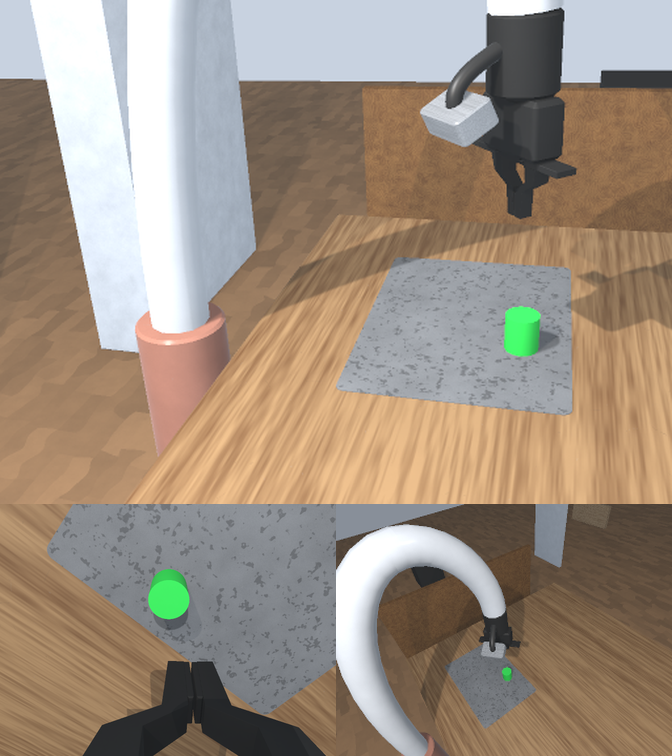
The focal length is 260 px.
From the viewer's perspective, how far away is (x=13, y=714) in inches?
11.70

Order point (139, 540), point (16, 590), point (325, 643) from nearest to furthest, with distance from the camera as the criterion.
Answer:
point (139, 540)
point (16, 590)
point (325, 643)

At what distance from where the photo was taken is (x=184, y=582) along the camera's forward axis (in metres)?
0.206

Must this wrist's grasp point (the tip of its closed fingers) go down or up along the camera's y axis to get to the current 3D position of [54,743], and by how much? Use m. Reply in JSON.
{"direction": "down", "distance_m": 0.122}

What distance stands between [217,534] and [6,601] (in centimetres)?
19.9

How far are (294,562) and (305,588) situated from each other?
2.7cm

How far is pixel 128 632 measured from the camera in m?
0.249

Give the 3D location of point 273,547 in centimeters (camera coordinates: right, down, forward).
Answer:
(8.8, -6.9, 21.2)

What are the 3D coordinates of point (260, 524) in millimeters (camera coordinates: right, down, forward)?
(74, -84, 204)

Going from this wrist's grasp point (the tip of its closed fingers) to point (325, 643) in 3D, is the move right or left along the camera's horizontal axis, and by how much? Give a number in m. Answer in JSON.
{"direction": "right", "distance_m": 0.146}

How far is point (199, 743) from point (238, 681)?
4.02 inches

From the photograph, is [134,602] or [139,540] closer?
[139,540]

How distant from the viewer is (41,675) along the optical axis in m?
0.273

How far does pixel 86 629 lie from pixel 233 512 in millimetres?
167

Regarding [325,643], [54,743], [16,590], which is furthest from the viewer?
[54,743]

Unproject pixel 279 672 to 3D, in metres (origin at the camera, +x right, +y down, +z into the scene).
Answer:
(0.117, 0.045, 0.268)

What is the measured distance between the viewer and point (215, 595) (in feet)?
0.757

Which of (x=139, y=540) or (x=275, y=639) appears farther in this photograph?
(x=275, y=639)

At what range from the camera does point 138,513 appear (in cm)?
20.1

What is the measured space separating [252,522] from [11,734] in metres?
0.351

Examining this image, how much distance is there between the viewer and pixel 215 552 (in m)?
0.214

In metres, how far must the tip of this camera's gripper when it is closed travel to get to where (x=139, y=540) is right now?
0.142

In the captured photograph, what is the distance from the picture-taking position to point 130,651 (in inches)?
10.17

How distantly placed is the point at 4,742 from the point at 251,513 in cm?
37.3

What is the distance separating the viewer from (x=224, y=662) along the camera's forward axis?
26.3 centimetres

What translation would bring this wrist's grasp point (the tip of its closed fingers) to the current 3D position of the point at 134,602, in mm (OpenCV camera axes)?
(-40, -43, 127)
